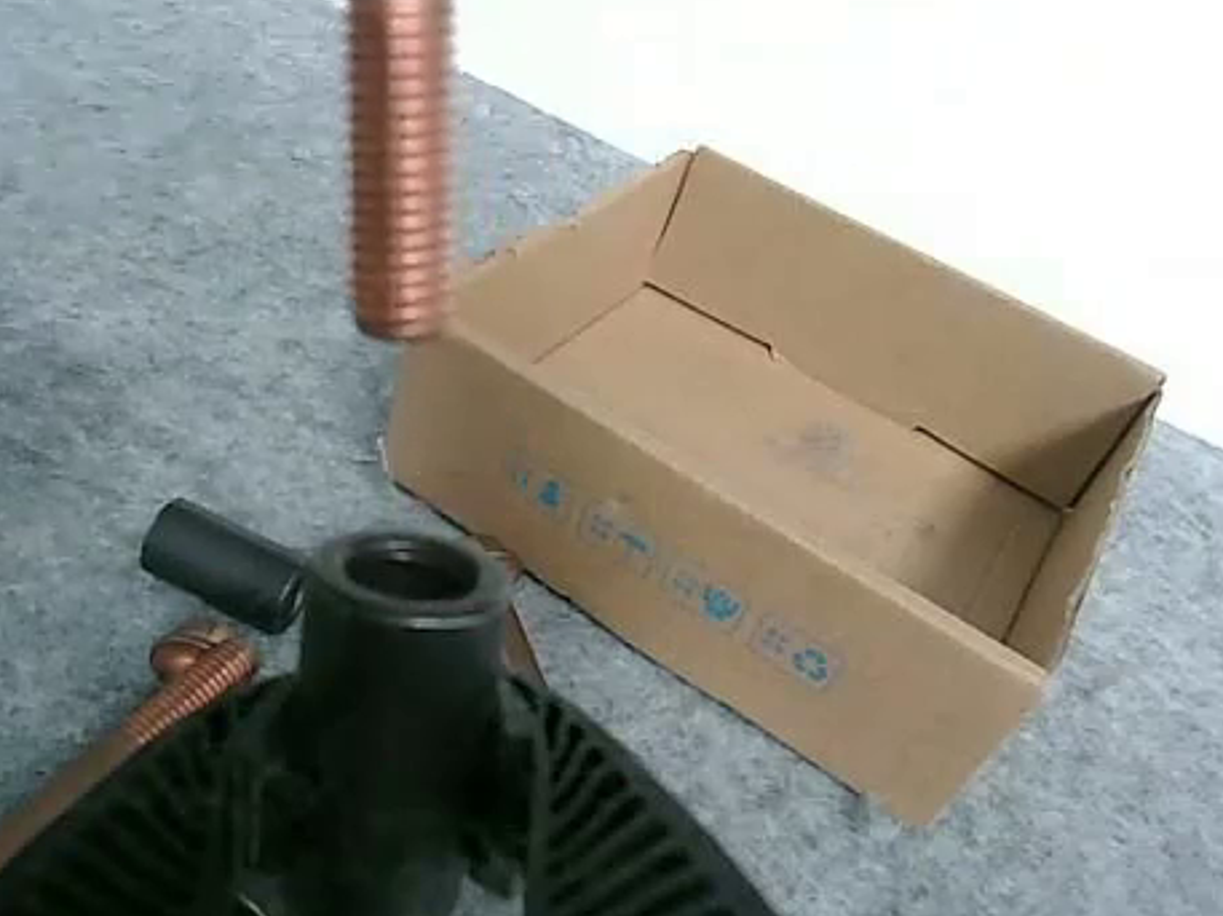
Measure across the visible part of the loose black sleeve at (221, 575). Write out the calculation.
Real size ≈ 1.7 cm
Opposite edges: (209, 603), (242, 530)
Size in pixels = sqrt((242 - 209)^2 + (603 - 530)^2) = 80 px
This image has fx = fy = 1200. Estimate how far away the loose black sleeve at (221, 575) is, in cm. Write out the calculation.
Distance from the camera = focal length * real size / size in pixels = 1200 * 1.7 / 80 = 25.5 cm
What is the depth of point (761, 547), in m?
0.24
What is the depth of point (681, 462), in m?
0.25
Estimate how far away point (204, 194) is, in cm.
38.7
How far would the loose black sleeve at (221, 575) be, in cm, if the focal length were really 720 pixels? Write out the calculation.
Distance from the camera = focal length * real size / size in pixels = 720 * 1.7 / 80 = 15.3 cm
